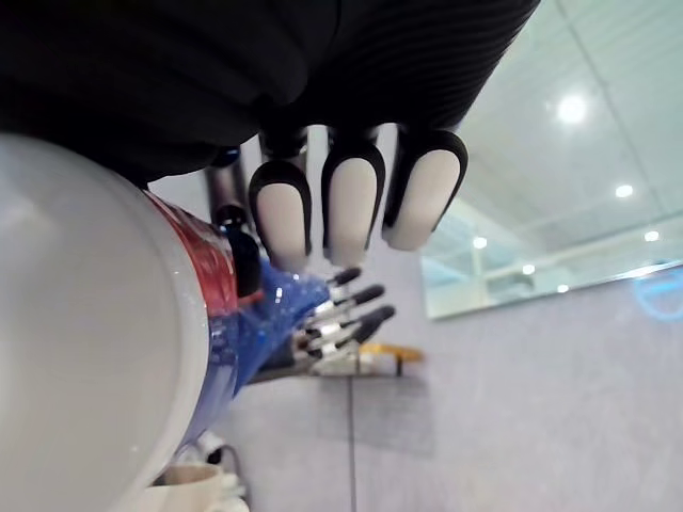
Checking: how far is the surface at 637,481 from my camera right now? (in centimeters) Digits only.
32.2
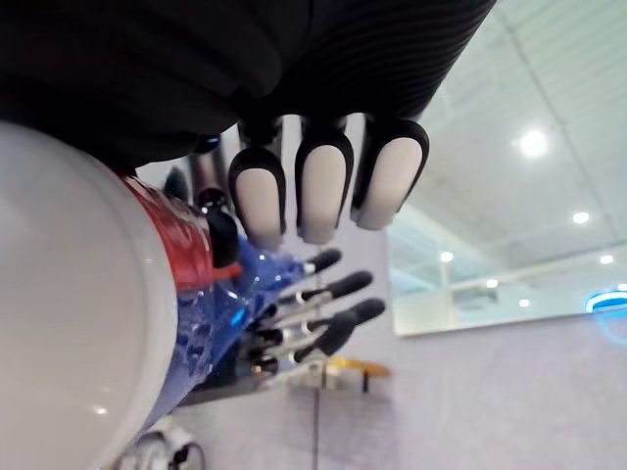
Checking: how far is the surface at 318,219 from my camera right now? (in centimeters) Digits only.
10.0
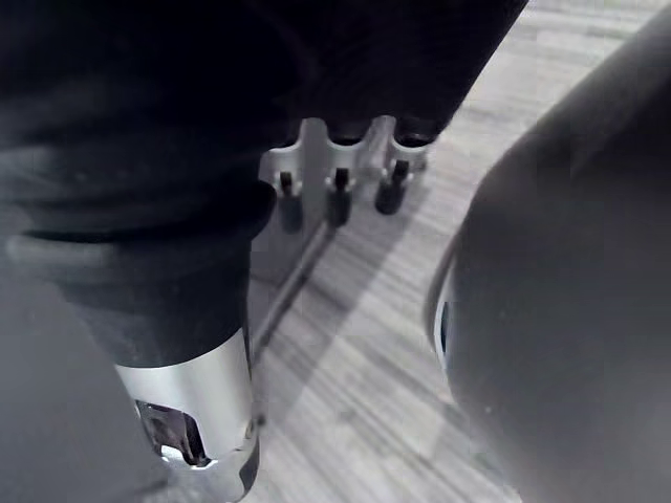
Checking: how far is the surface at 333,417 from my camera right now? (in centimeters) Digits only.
63.0
